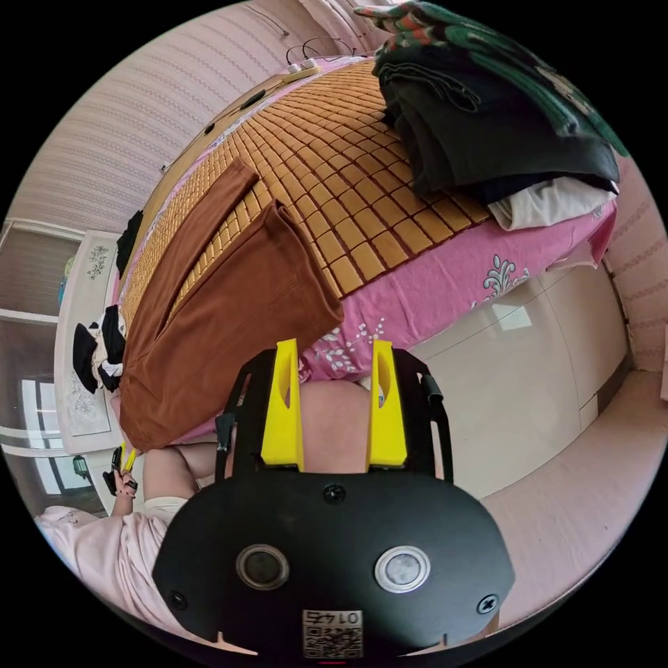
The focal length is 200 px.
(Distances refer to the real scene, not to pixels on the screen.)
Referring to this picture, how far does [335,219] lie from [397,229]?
0.069 metres

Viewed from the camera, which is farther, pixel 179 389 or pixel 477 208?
pixel 179 389

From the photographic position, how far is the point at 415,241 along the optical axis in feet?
0.498

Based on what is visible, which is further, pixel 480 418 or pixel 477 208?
pixel 480 418

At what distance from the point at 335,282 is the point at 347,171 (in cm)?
14.8

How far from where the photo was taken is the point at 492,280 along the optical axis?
149mm

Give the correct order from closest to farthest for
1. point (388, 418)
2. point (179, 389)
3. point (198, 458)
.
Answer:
point (388, 418)
point (179, 389)
point (198, 458)

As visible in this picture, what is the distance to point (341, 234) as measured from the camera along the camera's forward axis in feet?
0.597

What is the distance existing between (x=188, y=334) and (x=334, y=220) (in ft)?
0.921

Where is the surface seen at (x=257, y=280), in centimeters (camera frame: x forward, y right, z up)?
(21.5, -9.2, 7.2)

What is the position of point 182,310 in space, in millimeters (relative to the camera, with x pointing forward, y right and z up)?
(268, -257, 51)

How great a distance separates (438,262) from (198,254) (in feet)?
1.254

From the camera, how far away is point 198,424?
0.289 m

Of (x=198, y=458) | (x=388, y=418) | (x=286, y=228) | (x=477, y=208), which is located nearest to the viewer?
(x=388, y=418)

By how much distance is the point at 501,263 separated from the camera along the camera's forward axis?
13.8 centimetres

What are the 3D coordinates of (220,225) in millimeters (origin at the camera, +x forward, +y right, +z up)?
(275, -203, 202)

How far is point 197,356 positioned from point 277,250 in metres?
0.208

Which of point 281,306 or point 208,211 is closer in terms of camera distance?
point 281,306

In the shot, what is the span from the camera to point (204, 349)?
256 millimetres

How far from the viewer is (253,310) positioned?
217 mm

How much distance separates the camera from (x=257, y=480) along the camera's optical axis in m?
0.046

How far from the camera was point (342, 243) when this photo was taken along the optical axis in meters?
0.182

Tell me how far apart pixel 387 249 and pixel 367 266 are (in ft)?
0.080
